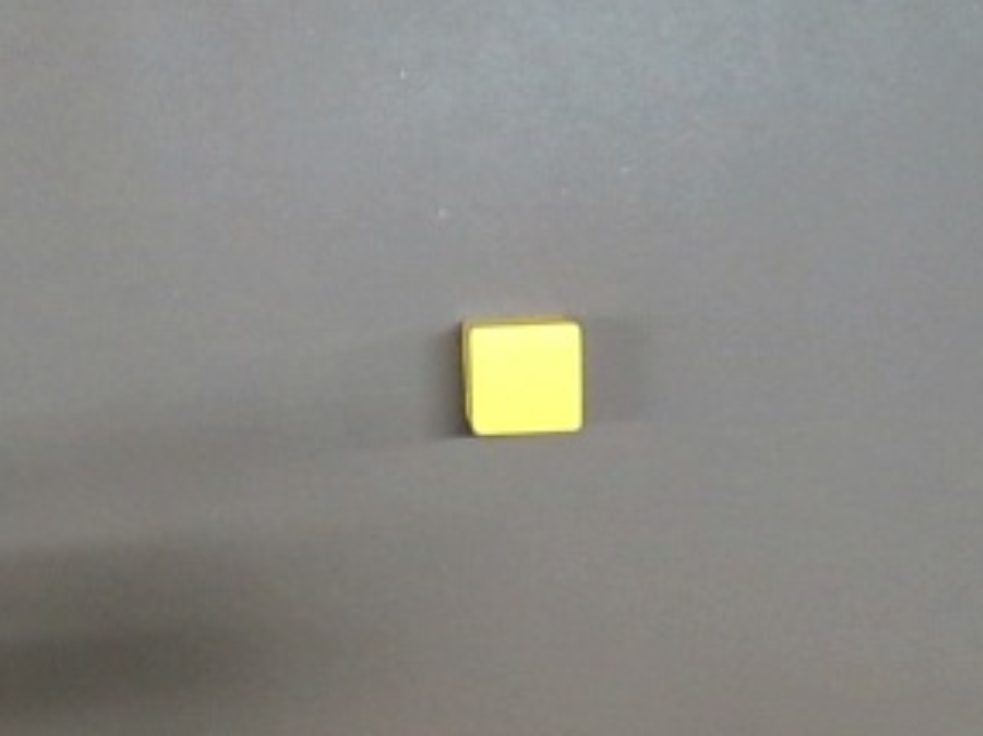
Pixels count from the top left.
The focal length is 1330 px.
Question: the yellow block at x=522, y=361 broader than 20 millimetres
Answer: Yes

